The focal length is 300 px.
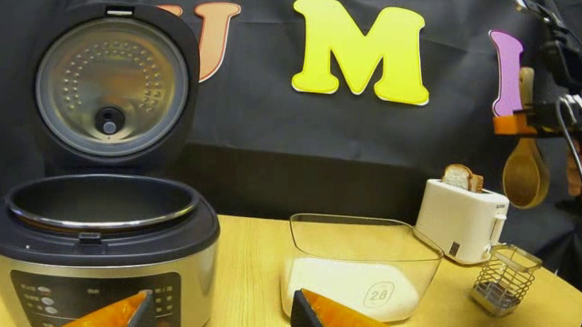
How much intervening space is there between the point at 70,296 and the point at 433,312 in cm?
41.0

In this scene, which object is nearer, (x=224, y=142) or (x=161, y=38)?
(x=161, y=38)

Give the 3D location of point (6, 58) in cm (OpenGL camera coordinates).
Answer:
(-72.9, 35.2, -43.3)

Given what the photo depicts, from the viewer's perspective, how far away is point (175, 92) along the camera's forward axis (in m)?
0.32

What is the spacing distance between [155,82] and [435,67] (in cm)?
60.8

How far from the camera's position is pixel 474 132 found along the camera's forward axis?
2.014 feet

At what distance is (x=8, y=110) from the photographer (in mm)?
469

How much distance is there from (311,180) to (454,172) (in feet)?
1.06

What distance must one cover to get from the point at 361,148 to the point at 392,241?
9.38 inches

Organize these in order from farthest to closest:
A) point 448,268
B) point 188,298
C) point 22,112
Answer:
point 22,112
point 448,268
point 188,298

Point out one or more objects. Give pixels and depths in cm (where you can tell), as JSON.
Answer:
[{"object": "small wire chopstick holder", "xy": [504, 280]}, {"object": "wooden spoon", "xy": [526, 160]}, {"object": "small white toaster", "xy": [461, 217], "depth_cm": 48.0}, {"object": "round black-and-silver rice cooker", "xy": [101, 246], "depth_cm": 14.2}]

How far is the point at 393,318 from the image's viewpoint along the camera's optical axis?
0.28 metres

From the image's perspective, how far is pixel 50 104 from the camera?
237 millimetres

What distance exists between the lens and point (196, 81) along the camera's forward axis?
1.043ft

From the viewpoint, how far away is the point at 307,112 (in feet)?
2.03

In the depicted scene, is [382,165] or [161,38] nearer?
[161,38]

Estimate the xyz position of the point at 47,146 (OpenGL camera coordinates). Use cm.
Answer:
(-27.6, 2.7, -24.4)

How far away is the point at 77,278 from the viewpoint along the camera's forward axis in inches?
4.81
